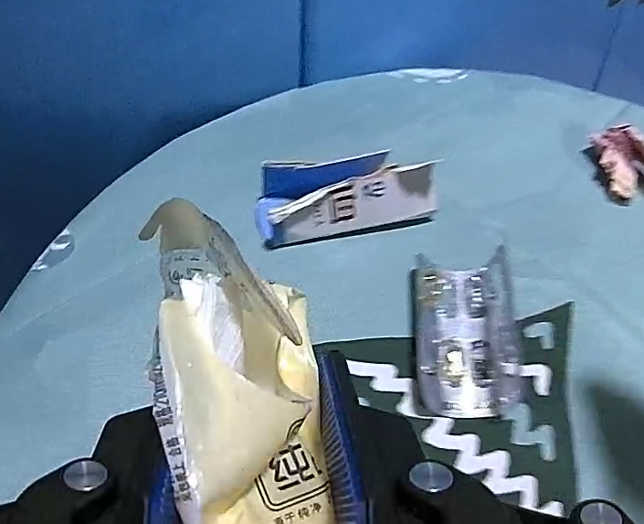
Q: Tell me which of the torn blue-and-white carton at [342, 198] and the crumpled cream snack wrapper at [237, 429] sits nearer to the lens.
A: crumpled cream snack wrapper
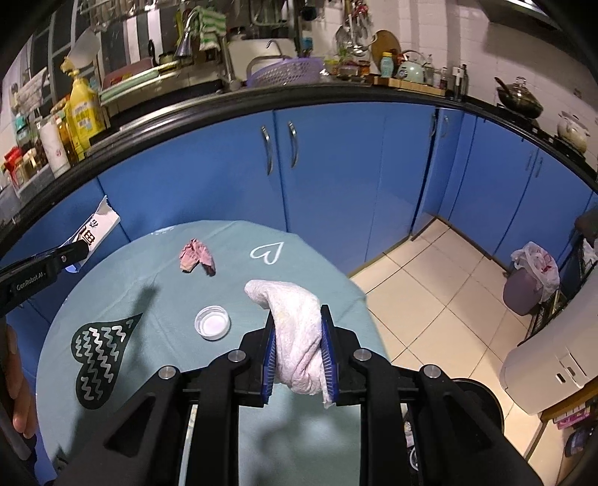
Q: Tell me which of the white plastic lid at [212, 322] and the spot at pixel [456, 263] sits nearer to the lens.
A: white plastic lid at [212, 322]
